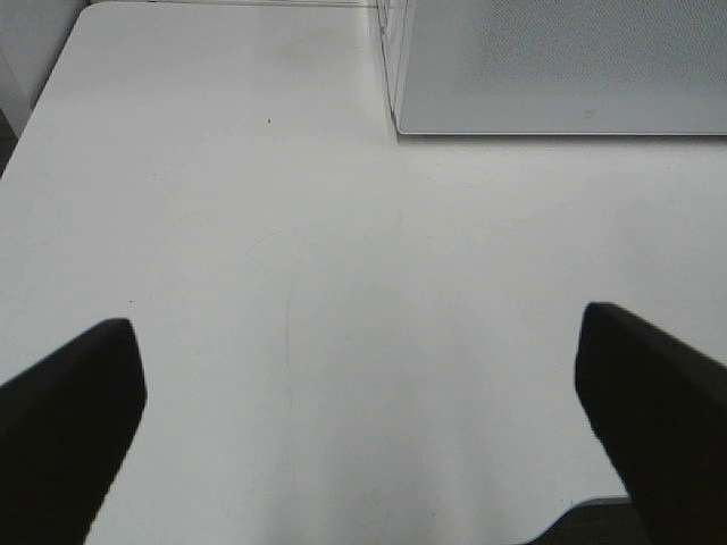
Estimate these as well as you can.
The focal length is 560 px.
Q1. Has the surface at (x=259, y=510) got more than 0.58 m of space between it and the camera?
A1. Nope

Q2. What's the distance between the surface at (x=495, y=390) and the surface at (x=267, y=28)? I need it in meters. A rough figure will do. Leave out the unit.
A2. 0.48

Q3. How far away from the viewer does the surface at (x=620, y=453) sit? I need it in meters. A rough figure will do. Leave out the unit.
A3. 0.11

Q4. Estimate the camera's range to the surface at (x=495, y=390). I need it in meters. A rough figure will do. Leave out the unit.
A4. 0.39

Q5. Which is farther away in this picture, the surface at (x=151, y=489) or the surface at (x=349, y=32)?
A5. surface at (x=349, y=32)

Q6. What distance separates the surface at (x=267, y=28) from the camera? I need it in meters. A rough figure will do. Leave out the unit.
A6. 0.65

Q7. What's the distance from my viewpoint to the surface at (x=65, y=51)? I need it in meters. A rough figure will do. Leave out the unit.
A7. 0.61

